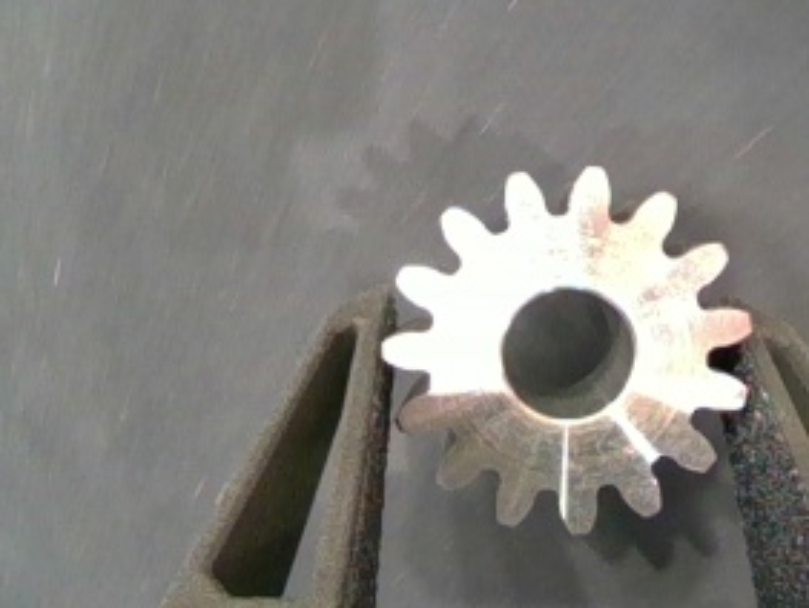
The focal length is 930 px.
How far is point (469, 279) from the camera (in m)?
0.11
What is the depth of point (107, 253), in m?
0.15
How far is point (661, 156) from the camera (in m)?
0.15
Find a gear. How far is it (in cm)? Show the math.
Pixel: (555, 425)
Edges: (522, 172), (604, 485)
Size in pixels = √((604 - 522)² + (485 - 172)²) = 324 px
Actual size ≈ 3.7 cm
Depth = focal length · actual size / size in pixels = 930 · 3.7 / 324 = 10.6 cm
